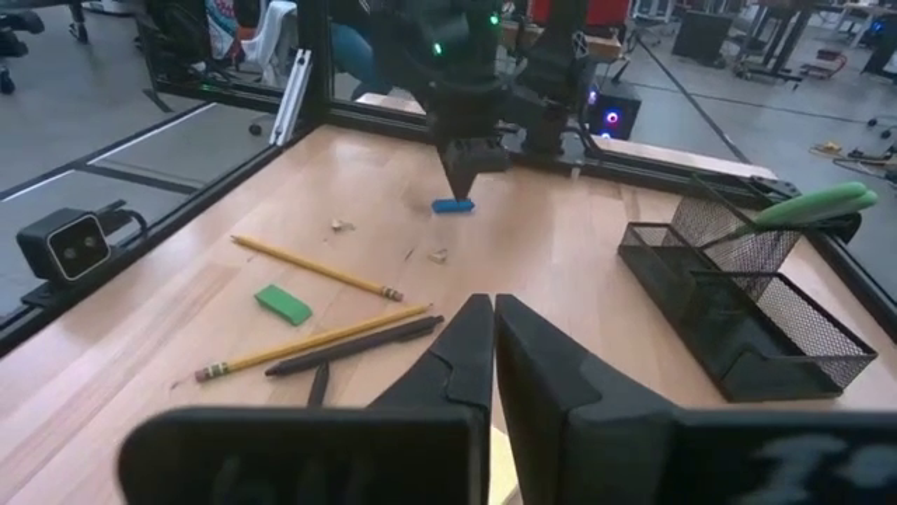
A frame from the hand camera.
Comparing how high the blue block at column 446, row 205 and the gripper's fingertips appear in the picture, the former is higher.
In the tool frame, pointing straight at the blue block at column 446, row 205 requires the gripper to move down.
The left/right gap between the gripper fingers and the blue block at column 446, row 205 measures 1.3 centimetres left.
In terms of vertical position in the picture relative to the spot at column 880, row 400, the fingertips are further up.
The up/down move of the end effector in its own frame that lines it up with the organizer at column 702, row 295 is 12.8 centimetres down.
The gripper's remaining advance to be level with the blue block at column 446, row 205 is 43.6 centimetres.
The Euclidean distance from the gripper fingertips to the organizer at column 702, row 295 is 37.6 centimetres.
